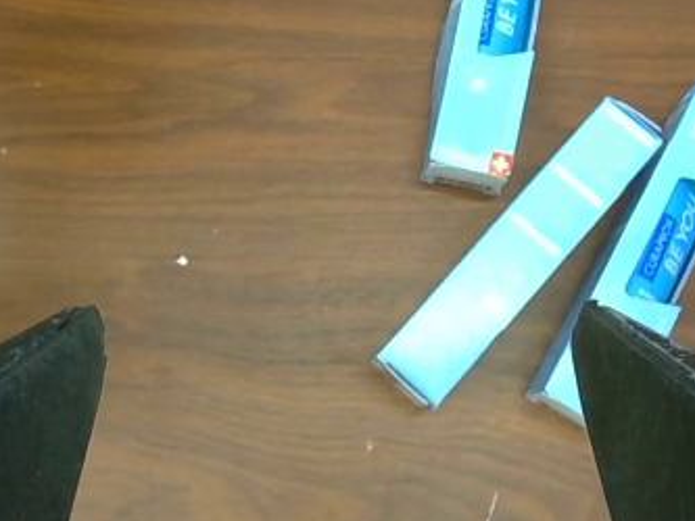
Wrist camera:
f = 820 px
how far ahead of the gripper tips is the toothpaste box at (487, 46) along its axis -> 229 millimetres
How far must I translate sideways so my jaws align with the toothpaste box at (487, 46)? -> 68 millimetres right
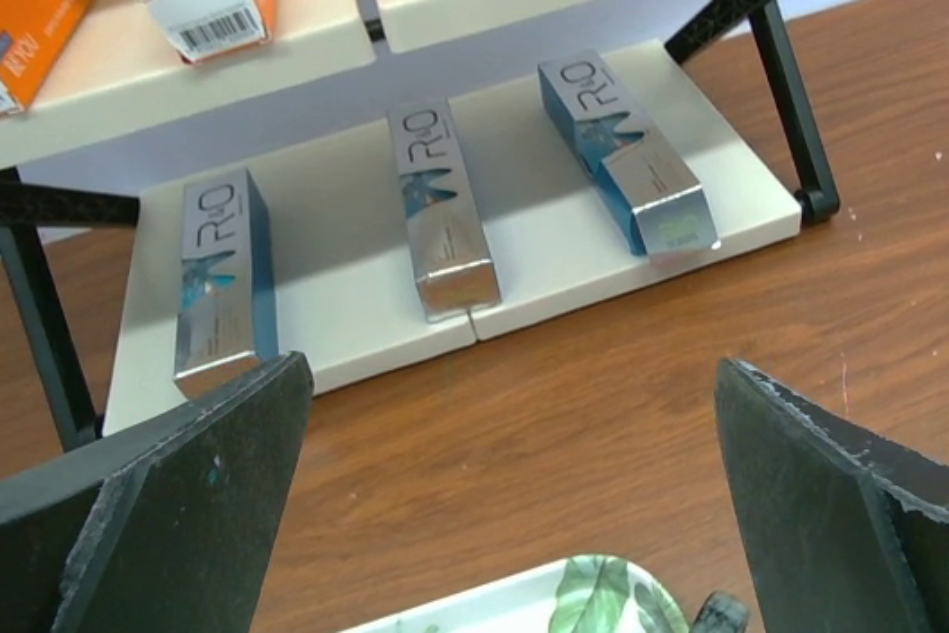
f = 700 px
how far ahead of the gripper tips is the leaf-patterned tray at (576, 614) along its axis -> 16 millimetres
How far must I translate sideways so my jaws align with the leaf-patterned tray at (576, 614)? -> 21 millimetres right
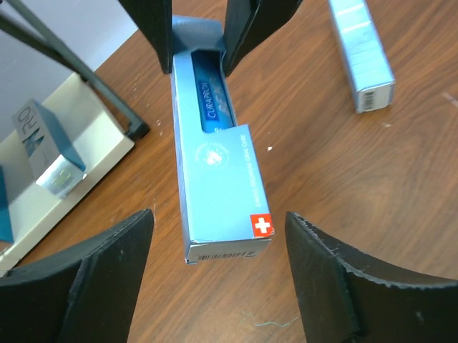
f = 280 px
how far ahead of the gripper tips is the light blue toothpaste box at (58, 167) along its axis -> 159 millimetres
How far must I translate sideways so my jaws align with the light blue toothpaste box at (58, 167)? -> 212 millimetres left
